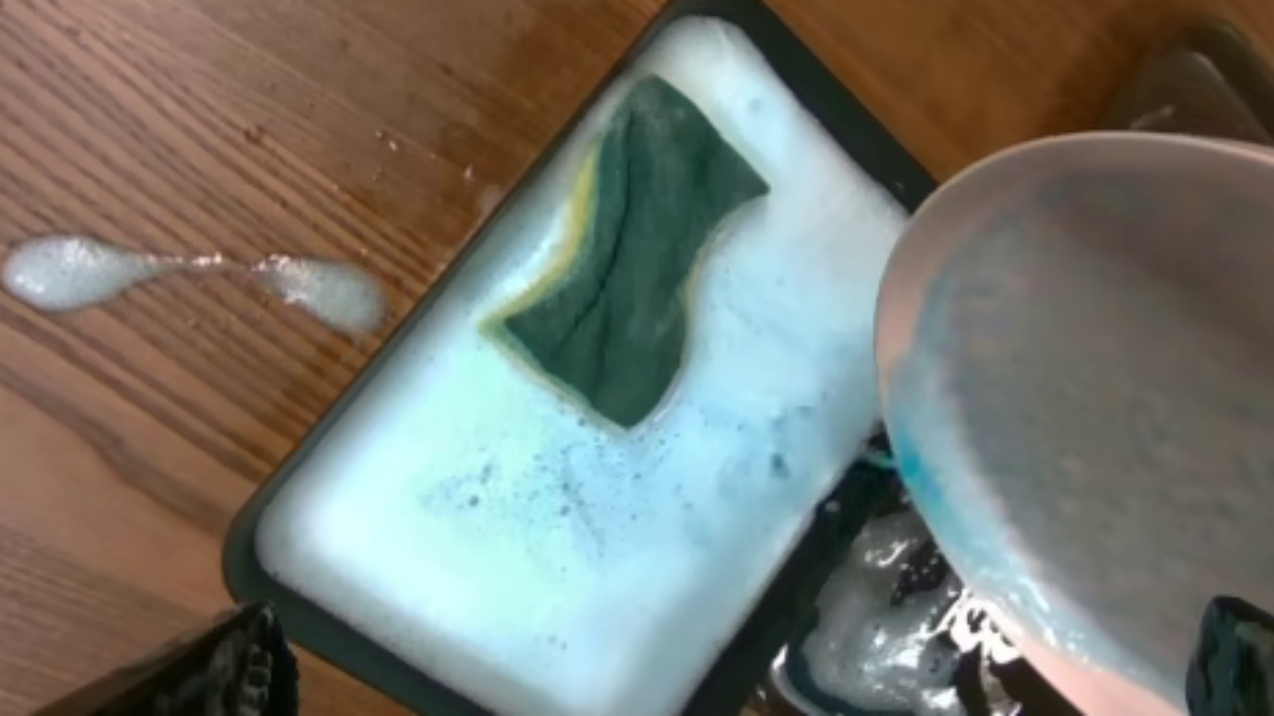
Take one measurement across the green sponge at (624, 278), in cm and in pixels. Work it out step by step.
Real size ≈ 11.4 cm
Endpoints: (559, 386), (715, 131)
Size in the image = √((715 − 559)² + (386 − 131)²) = 299 px
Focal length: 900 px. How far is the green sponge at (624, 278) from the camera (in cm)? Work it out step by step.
Depth = focal length × real size ÷ size in the image = 900 × 11.4 ÷ 299 = 34.3 cm
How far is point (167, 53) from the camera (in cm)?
29.4
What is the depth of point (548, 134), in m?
0.341
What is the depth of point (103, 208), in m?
0.290
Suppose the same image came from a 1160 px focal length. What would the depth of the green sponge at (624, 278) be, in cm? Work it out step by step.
Depth = focal length × real size ÷ size in the image = 1160 × 11.4 ÷ 299 = 44.2 cm
